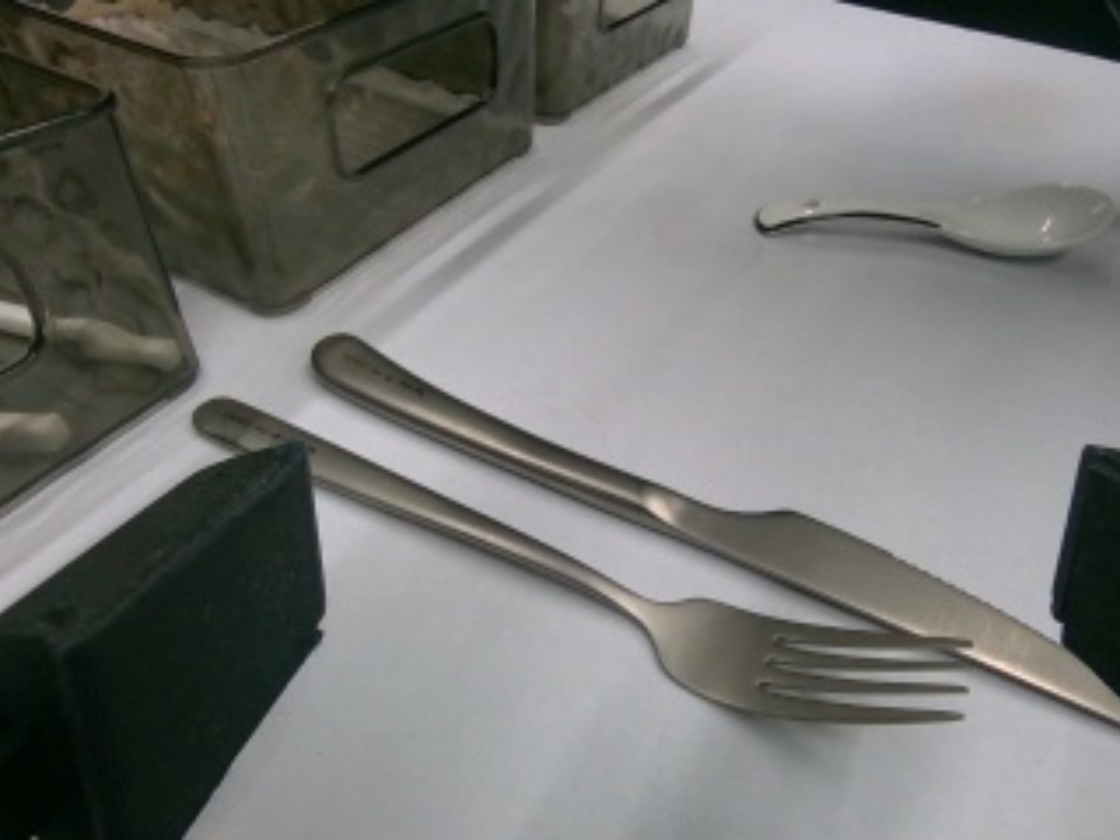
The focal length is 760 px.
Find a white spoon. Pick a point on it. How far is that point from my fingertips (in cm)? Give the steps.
Where the fingertips would meet: pixel (684, 470), depth ≈ 11.4 cm
White spoon: pixel (1030, 222), depth ≈ 30.5 cm
Ahead = object depth − fingertip depth = 30.5 − 11.4 = 19.1 cm
Right of the fingertips ≈ 15.6 cm
Down from the fingertips ≈ -8.7 cm
Straight-line distance = √(ahead² + right² + down²) = √(19.1² + 15.6² + (-8.7)²) = 26.2 cm
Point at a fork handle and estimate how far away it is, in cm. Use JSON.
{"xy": [229, 421], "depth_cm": 19.9}
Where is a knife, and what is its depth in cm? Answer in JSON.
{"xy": [782, 544], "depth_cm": 18.6}
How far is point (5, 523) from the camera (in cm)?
17.4
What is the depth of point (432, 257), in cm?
26.3
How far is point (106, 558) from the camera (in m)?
0.061
